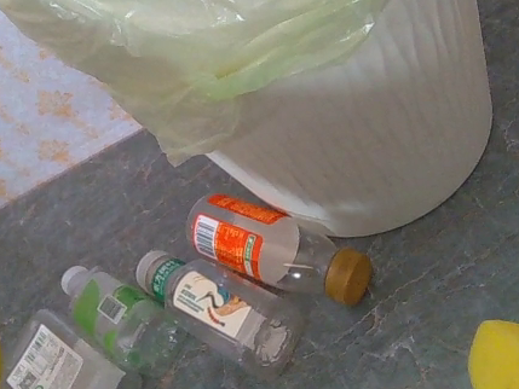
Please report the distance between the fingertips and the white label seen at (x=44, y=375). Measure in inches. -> The gap is 16.2 in.
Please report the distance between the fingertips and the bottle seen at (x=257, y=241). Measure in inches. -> The gap is 11.1 in.
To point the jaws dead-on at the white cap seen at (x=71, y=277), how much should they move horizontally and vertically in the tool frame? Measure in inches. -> Move 6.7 in left and 9.8 in down.
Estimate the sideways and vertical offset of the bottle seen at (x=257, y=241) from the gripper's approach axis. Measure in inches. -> You'd move 0.7 in right and 5.7 in down.
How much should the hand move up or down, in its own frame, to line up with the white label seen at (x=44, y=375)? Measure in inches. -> Move 11.4 in down.
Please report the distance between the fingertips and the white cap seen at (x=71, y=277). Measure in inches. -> The gap is 17.4 in.
